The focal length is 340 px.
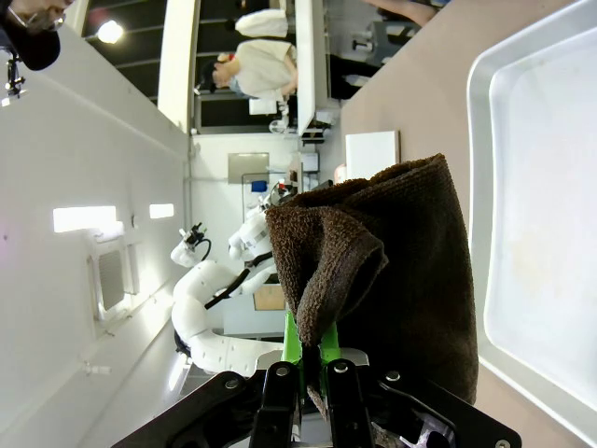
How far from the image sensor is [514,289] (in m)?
0.33

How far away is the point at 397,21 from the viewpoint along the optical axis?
197.8 cm

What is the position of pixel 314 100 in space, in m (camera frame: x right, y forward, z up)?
(0.089, 1.792, 0.720)

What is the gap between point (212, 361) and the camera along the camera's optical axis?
88.9cm

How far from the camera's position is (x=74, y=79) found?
7.122ft

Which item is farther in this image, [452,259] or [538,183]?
[538,183]

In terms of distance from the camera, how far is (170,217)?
16.160 feet

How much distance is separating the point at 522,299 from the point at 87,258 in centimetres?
297.6

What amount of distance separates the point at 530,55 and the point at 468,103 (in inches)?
4.16

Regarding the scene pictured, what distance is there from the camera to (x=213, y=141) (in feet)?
18.65

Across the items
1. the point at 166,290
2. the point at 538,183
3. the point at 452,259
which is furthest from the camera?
the point at 166,290

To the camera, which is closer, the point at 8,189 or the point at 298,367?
the point at 298,367

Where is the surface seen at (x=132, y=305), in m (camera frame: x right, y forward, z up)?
(-1.785, 3.318, -0.807)

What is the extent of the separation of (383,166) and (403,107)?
0.13 metres

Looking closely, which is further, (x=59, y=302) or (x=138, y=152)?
(x=138, y=152)

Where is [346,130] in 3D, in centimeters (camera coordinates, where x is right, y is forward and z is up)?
(15.2, 104.5, 31.9)

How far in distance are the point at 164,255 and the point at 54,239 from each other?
2.54 metres

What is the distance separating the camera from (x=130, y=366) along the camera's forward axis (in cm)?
301.8

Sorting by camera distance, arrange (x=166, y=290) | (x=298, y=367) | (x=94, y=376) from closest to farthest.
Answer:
1. (x=298, y=367)
2. (x=94, y=376)
3. (x=166, y=290)

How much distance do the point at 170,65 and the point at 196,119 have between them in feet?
3.75

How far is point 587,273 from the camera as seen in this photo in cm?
22.0

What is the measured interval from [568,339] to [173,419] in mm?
334

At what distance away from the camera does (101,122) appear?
273.8 centimetres
